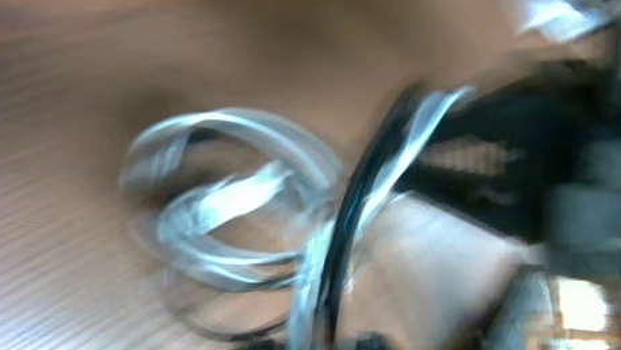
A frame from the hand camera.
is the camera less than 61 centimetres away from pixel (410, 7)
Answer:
Yes.
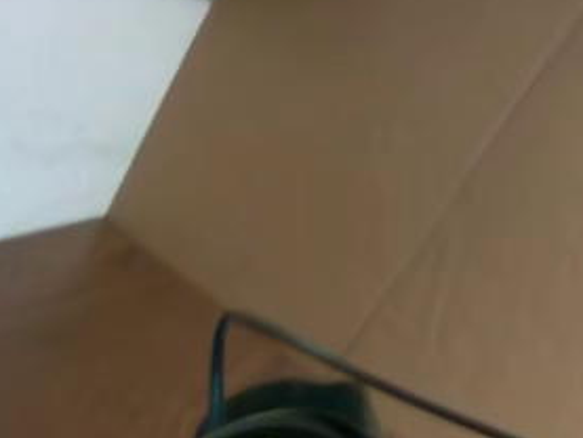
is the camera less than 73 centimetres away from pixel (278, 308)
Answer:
No.
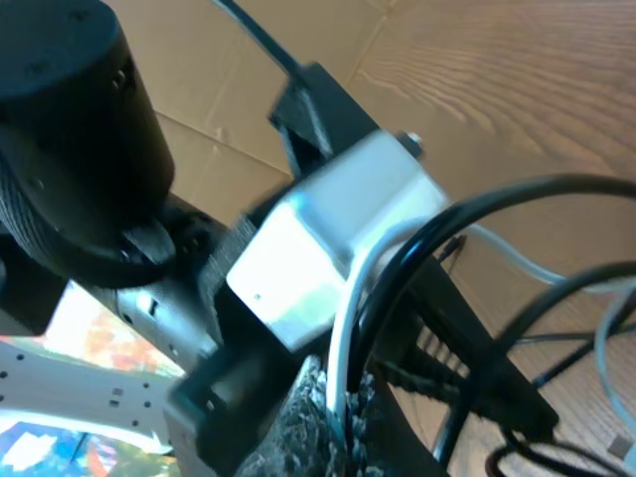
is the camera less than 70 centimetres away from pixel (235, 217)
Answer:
No.
